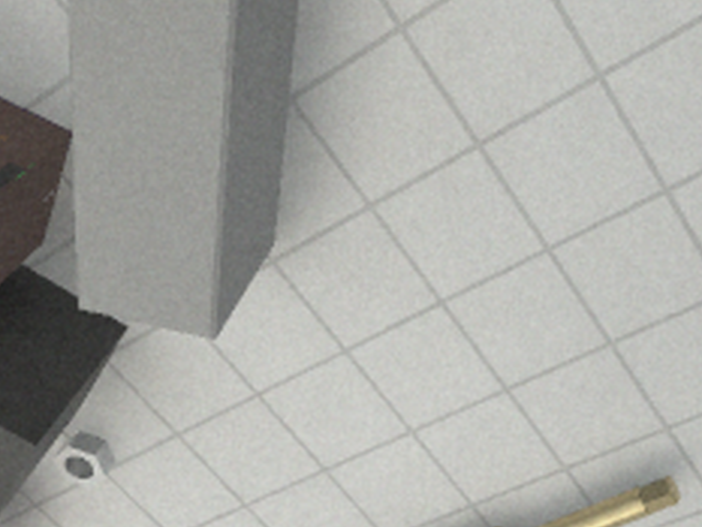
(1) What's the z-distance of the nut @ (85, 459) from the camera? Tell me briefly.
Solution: About 32.3cm.
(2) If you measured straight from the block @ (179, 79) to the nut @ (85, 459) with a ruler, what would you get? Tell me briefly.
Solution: Roughly 17.2cm in a straight line.
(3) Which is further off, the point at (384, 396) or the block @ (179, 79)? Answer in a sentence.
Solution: The point at (384, 396) sits farther back.
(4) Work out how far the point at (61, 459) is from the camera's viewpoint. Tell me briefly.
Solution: Around 32.5cm.
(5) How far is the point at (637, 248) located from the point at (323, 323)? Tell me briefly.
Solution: Approximately 9.6cm.
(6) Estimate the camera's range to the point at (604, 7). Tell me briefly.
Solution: Close to 21.9cm.
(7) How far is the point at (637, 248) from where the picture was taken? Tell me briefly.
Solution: Somewhere near 24.8cm.
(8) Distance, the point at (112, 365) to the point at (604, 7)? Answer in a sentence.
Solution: They're about 19.0cm apart.
